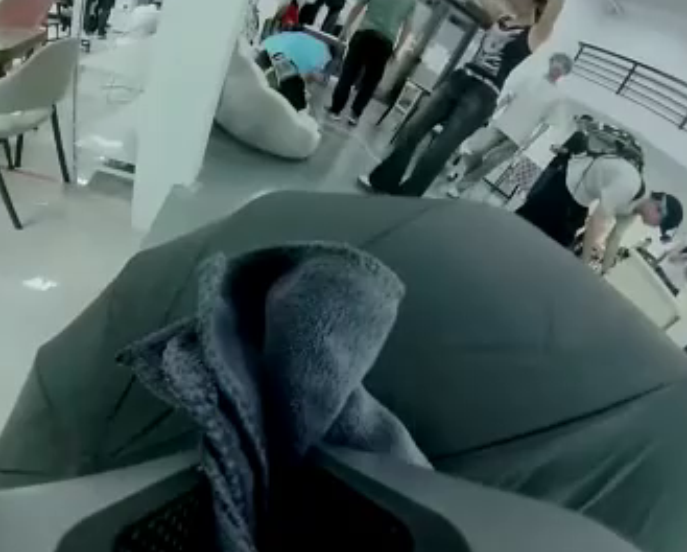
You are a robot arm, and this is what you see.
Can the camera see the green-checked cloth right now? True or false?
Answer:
False.
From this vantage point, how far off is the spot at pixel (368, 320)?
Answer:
Approx. 7 cm.
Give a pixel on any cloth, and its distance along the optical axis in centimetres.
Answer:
(287, 339), 7 cm
